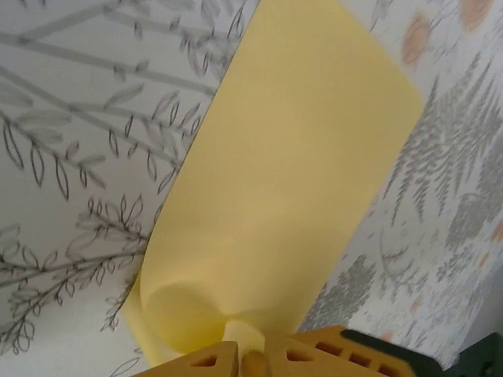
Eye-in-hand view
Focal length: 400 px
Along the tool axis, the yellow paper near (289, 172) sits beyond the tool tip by 5.6 centimetres.
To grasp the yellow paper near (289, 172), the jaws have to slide right.
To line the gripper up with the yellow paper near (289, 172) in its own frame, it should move 1.3 centimetres right and 2.7 centimetres up.
